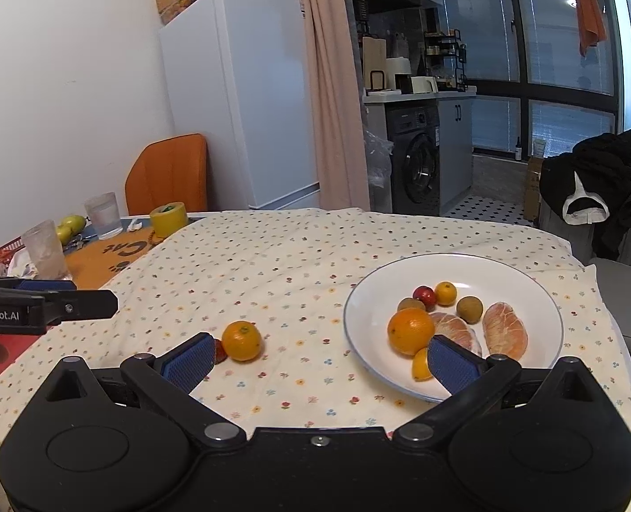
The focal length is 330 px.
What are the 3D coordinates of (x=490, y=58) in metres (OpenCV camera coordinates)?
(1.414, -1.613, 2.064)

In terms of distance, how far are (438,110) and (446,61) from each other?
2.692 feet

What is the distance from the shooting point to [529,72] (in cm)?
186.2

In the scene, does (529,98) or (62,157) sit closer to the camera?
(62,157)

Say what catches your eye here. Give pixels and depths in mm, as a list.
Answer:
- orange (242,340): 295 mm

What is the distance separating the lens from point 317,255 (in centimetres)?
47.6

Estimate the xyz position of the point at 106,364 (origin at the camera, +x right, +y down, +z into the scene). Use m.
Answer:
(-0.239, 0.123, 0.310)

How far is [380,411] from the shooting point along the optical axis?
0.777ft

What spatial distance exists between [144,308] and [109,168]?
1112 millimetres

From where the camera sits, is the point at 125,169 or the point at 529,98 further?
the point at 529,98

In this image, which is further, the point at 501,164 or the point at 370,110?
the point at 501,164

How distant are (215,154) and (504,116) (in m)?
2.301

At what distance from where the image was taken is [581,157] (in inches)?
32.17

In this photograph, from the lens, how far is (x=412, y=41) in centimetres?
228.6

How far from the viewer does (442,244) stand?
1.510 feet

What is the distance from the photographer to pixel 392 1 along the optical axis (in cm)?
166.4

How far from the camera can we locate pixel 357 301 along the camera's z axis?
1.037 feet

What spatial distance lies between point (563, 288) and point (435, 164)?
6.103 ft
